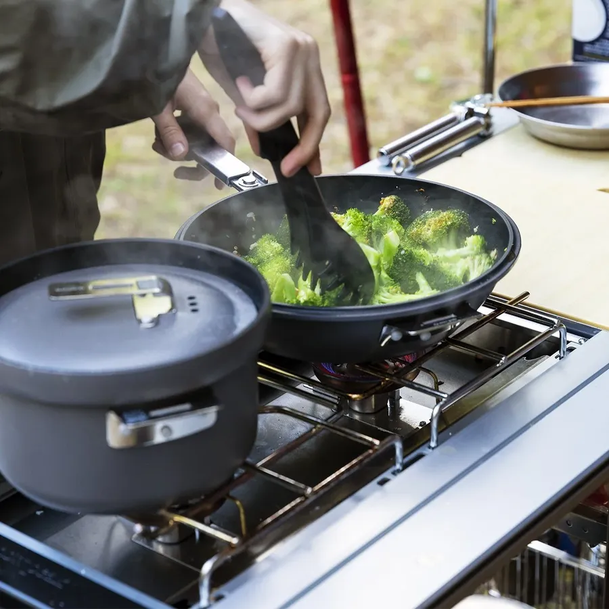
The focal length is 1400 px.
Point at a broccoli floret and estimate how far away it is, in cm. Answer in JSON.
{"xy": [440, 229], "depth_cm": 114.3}
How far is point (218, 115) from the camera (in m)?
1.177
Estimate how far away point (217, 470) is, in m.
0.878
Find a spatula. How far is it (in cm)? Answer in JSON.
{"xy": [301, 187], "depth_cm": 104.7}
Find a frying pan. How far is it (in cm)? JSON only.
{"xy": [349, 321], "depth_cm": 96.8}
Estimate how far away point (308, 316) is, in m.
0.975
